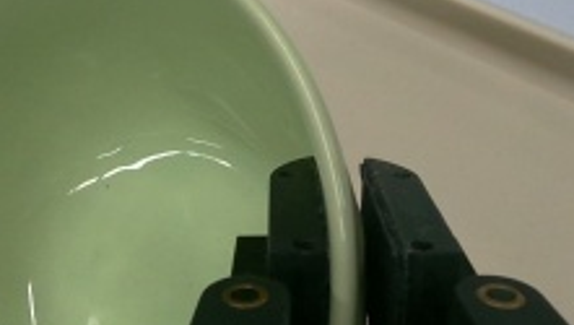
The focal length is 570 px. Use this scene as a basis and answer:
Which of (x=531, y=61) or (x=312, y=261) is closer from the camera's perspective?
(x=312, y=261)

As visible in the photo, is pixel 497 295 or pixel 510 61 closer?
pixel 497 295

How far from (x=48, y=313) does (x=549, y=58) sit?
0.145m

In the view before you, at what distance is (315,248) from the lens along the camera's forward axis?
0.244ft

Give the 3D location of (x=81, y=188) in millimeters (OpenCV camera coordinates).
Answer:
(-56, 7, 154)

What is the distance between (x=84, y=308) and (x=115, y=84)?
0.193 feet

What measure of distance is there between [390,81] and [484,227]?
0.048 meters

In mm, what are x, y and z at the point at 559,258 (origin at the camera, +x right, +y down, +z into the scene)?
(63, 22, 129)

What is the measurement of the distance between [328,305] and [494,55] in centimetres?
10.2

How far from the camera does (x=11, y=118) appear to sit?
13.7cm

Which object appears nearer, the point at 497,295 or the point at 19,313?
the point at 497,295

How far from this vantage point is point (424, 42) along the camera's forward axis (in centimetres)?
15.8

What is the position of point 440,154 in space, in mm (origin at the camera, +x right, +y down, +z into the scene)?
(40, -2, 146)

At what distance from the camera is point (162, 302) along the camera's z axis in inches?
5.42

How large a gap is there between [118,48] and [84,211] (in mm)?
49

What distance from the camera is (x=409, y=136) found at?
0.493 feet

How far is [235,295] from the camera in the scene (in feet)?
0.229

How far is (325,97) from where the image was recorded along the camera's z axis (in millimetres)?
161

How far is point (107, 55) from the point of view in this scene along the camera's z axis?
0.433 ft

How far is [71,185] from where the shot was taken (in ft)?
0.501

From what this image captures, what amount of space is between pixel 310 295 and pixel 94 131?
0.315 feet
